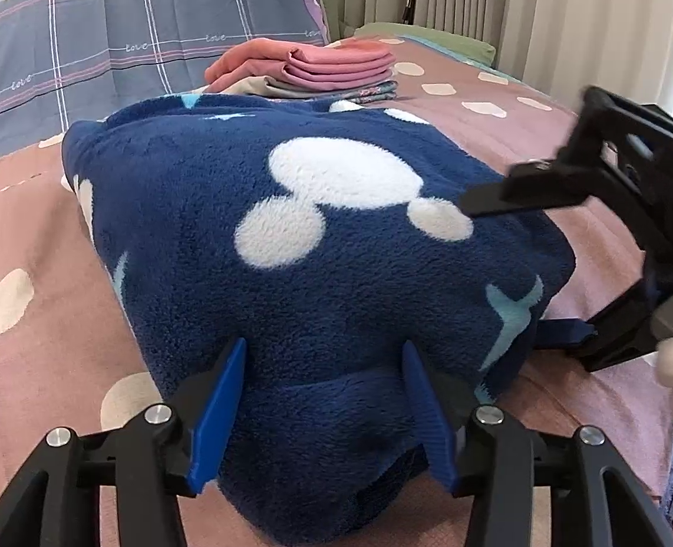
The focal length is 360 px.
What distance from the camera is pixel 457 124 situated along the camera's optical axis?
393 millimetres

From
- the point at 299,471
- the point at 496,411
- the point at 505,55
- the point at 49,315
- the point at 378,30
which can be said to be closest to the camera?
the point at 496,411

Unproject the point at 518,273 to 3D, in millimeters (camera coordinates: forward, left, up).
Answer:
(135, -74, -1)

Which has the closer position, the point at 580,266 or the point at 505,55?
the point at 580,266

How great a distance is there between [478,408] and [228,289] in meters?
0.084

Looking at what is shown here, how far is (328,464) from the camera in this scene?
9.8 centimetres

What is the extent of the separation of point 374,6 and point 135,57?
0.948 metres

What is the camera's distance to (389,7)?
3.702 feet

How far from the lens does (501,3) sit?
83.1 cm

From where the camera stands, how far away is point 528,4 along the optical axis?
0.764 m

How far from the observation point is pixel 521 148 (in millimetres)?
366

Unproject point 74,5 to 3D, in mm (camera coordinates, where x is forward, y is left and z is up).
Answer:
(616, 756, 763)

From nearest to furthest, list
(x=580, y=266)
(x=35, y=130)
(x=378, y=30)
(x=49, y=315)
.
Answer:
(x=49, y=315)
(x=580, y=266)
(x=35, y=130)
(x=378, y=30)

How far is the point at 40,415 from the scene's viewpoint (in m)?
0.135

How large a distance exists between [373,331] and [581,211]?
11.43 inches

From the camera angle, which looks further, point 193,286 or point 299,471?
point 193,286

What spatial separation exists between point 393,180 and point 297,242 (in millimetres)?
47

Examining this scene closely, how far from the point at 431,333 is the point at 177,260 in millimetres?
92

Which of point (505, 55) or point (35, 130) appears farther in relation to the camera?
point (505, 55)

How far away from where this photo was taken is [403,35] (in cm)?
87.3

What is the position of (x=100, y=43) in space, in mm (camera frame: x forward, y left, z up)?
(694, 653, 628)

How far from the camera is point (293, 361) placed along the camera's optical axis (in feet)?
0.364

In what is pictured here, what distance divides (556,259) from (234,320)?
0.469 ft
